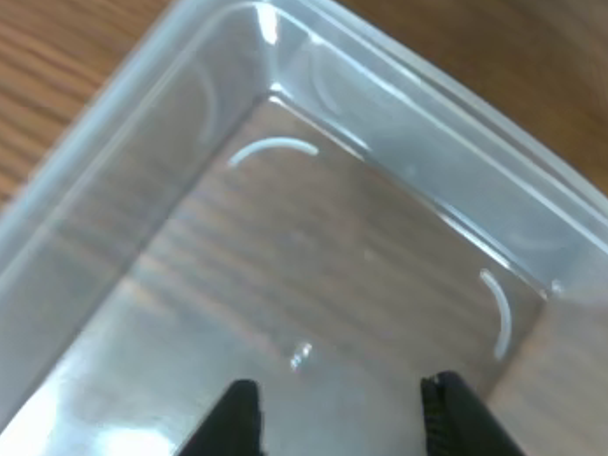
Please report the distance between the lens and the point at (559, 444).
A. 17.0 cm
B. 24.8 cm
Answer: B
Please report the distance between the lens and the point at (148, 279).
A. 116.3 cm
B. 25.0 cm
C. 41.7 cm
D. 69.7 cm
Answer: B
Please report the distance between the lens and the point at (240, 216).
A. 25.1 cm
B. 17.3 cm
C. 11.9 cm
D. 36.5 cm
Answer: A
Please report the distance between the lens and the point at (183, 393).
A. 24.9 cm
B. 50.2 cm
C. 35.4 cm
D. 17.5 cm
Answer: A
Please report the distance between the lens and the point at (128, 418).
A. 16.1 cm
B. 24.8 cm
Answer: B
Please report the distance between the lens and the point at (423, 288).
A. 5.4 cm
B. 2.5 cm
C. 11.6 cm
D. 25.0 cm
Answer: D
